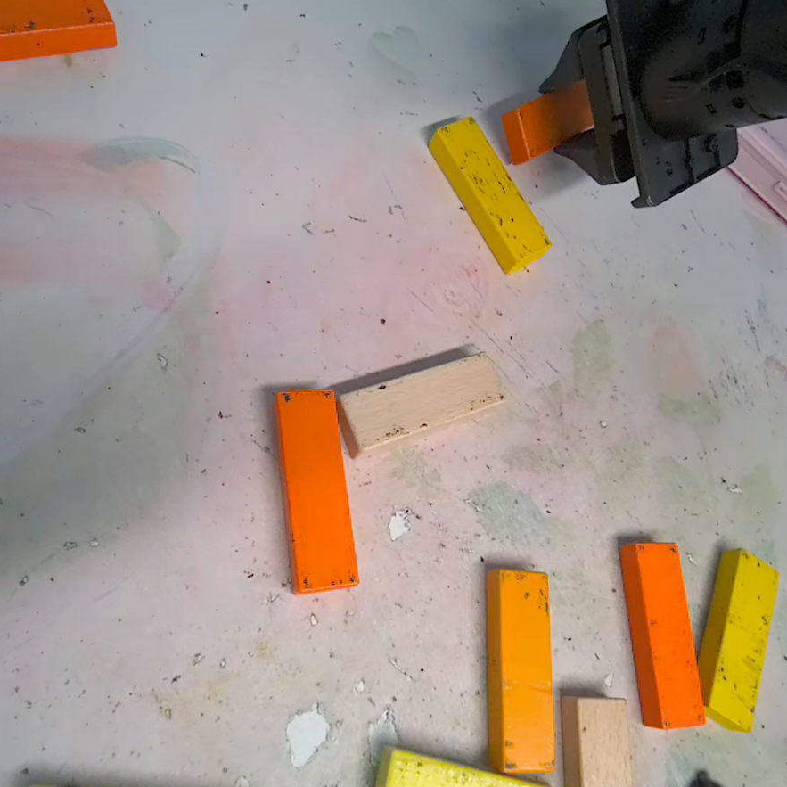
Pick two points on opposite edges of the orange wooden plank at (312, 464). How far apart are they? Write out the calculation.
Actual size ≈ 8.7 cm
Edge pixels: (303, 391), (328, 590)
Size in pixels = sqrt((328 - 303)^2 + (590 - 391)^2) = 201 px
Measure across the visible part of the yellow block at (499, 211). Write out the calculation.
Actual size ≈ 9.2 cm
Edge pixels: (447, 126), (532, 264)
Size in pixels = sqrt((532 - 447)^2 + (264 - 126)^2) = 162 px
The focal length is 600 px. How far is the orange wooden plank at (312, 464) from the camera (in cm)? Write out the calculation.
Distance from the camera = focal length * actual size / size in pixels = 600 * 8.7 / 201 = 26.0 cm
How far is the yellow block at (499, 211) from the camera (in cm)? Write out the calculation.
Distance from the camera = focal length * actual size / size in pixels = 600 * 9.2 / 162 = 34.1 cm
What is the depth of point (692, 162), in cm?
30.6
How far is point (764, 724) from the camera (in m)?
0.338
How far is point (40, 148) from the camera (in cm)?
29.0
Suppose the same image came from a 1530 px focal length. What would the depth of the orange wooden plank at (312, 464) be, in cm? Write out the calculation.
Distance from the camera = focal length * actual size / size in pixels = 1530 * 8.7 / 201 = 66.2 cm
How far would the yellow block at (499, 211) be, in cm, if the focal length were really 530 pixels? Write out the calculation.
Distance from the camera = focal length * actual size / size in pixels = 530 * 9.2 / 162 = 30.1 cm
